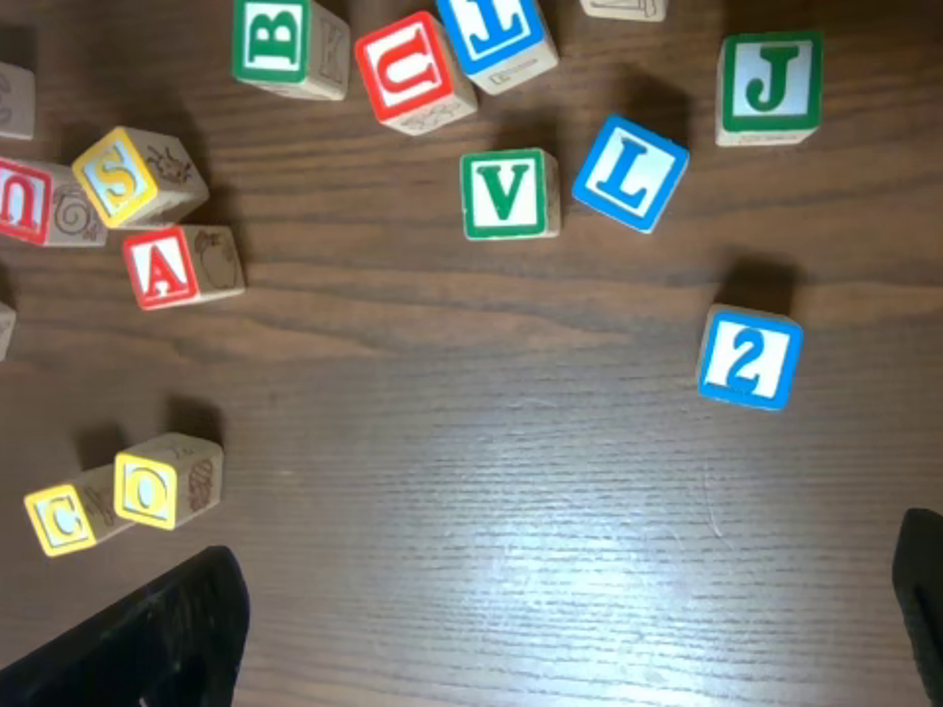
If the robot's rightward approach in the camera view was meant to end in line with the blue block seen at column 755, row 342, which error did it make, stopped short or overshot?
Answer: Stopped short.
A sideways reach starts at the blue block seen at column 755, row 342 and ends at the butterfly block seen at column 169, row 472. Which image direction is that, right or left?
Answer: Left.
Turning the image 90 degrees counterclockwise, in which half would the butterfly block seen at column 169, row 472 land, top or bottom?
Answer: Bottom.
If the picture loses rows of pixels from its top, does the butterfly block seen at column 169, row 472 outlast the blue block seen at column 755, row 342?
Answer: Yes.
